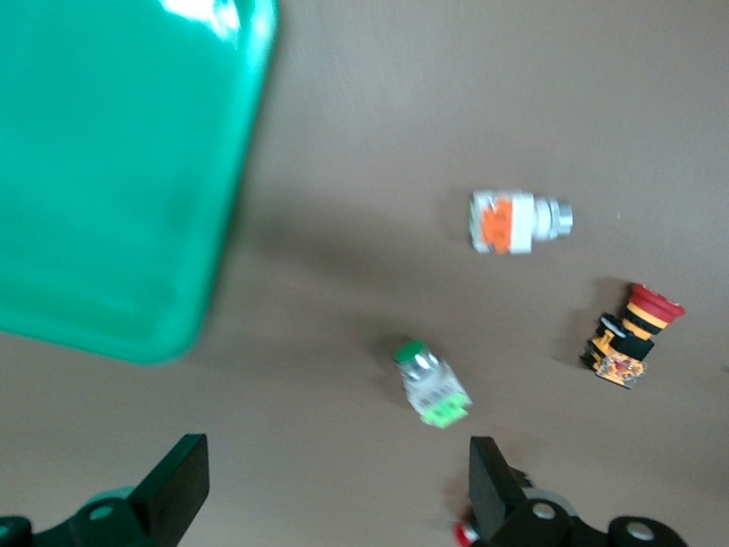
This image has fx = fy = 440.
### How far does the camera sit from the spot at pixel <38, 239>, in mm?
~294mm

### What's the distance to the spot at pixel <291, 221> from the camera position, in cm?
~30.3cm

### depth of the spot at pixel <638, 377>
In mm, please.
~340mm

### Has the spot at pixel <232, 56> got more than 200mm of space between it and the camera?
yes

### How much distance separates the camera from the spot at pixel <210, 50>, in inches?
~10.5in

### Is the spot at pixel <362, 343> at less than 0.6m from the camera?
yes

